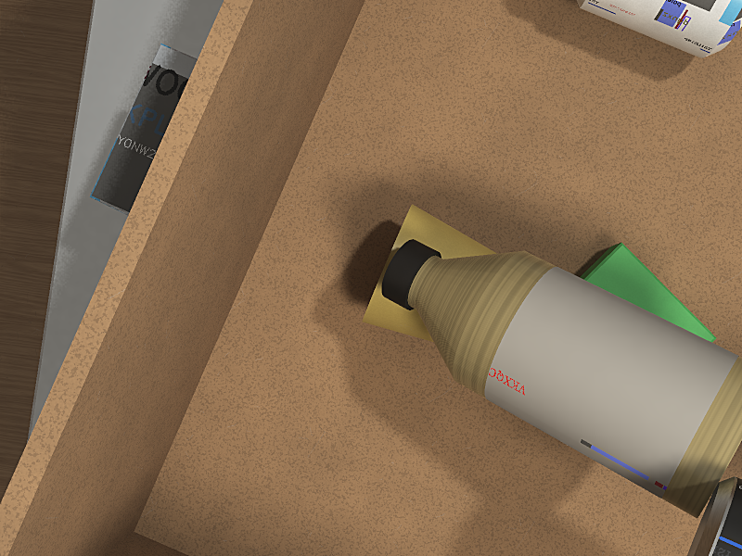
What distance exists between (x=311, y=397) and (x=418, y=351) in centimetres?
6.3

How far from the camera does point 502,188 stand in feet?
1.687

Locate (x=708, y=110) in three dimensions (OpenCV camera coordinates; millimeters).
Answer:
(185, -92, 517)

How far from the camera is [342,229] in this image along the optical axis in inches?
20.21

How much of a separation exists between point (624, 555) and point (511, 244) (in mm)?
177

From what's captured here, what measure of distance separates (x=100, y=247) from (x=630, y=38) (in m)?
0.313

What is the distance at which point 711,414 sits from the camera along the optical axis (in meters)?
0.349

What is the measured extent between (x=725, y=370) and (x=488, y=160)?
0.650 ft

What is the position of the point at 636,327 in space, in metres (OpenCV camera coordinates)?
(0.105, 0.020, 0.372)

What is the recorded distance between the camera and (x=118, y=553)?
46.0 cm

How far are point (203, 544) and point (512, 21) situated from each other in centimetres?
33.0

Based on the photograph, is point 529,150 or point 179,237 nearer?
point 179,237

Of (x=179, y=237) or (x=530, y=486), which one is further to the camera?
(x=530, y=486)

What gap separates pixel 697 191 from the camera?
51.4 cm

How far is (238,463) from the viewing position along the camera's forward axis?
1.659 ft

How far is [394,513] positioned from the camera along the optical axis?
0.504 metres

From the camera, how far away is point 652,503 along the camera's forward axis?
504 mm

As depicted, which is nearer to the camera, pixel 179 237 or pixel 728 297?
pixel 179 237

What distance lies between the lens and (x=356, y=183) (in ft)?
1.689

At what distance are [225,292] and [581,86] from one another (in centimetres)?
22.4

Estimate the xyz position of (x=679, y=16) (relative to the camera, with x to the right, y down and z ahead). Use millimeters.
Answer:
(151, -129, 463)
